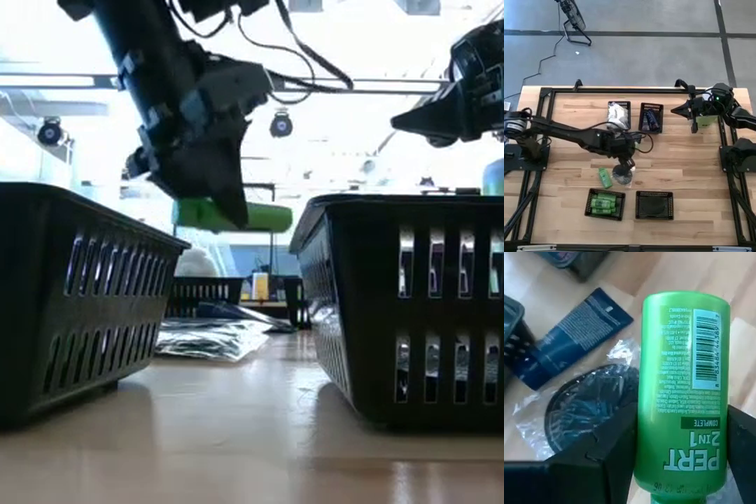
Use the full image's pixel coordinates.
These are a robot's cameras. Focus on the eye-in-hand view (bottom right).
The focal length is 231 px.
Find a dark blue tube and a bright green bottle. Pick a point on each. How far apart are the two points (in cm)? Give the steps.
Dark blue tube: pixel (574, 332), depth ≈ 18.7 cm
Bright green bottle: pixel (685, 383), depth ≈ 8.2 cm
Gap across the image ≈ 8.7 cm
Depth gap = 18.7 − 8.2 = 10.5 cm
Total distance = √(gap across the image² + depth gap²) = √(8.7² + 10.5²) = 13.6 cm
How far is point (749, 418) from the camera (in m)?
0.087
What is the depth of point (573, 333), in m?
0.186
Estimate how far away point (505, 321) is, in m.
0.157
